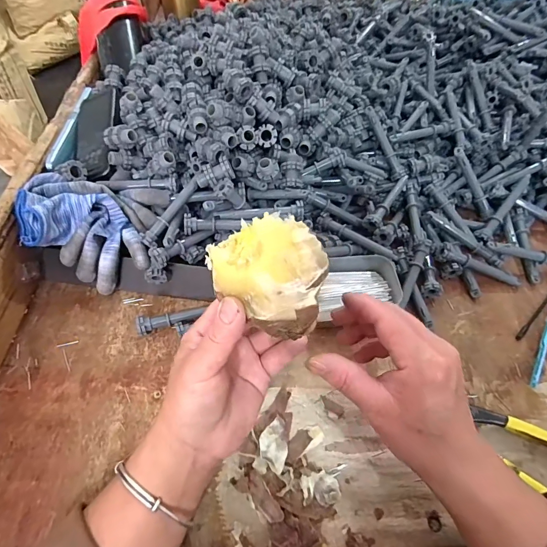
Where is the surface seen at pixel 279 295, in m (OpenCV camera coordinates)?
(0.003, 0.013, 0.202)

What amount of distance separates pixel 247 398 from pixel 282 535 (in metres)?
0.11

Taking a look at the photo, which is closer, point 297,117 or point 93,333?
point 93,333

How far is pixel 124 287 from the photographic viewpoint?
0.38 metres

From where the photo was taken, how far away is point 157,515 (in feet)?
0.68

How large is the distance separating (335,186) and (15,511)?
16.98 inches

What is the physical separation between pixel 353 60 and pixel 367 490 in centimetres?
56.8

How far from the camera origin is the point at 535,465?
0.982 ft

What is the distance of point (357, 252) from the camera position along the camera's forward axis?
40.0 centimetres

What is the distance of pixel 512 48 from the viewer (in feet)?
1.79

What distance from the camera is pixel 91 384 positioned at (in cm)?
32.0

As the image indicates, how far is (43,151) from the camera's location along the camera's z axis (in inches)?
15.39

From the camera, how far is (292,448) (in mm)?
296

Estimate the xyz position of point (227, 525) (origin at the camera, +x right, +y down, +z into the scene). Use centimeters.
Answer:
(-3.6, 19.4, 26.6)

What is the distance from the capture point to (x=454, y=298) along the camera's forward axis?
0.39 metres

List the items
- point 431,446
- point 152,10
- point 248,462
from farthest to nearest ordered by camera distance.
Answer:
point 152,10, point 248,462, point 431,446

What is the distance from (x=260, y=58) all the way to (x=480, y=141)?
29.3 cm

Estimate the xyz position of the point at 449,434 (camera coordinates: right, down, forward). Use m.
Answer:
(0.101, 0.093, 0.204)

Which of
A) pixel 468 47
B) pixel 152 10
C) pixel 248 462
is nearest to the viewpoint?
pixel 248 462

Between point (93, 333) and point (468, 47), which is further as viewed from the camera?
point (468, 47)

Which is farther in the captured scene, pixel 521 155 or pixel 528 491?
pixel 521 155

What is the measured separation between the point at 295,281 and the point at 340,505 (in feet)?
0.65

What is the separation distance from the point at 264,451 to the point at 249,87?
1.171 ft
